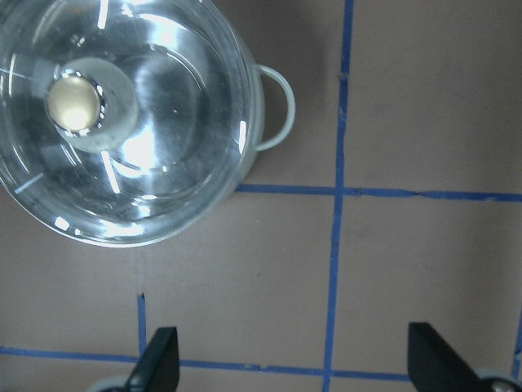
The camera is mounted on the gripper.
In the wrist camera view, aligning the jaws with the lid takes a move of 0.115 meters to the left and 0.119 meters up.
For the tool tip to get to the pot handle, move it 0.012 meters to the left, 0.152 meters up and 0.181 meters forward.
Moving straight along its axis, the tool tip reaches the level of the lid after 0.134 meters.
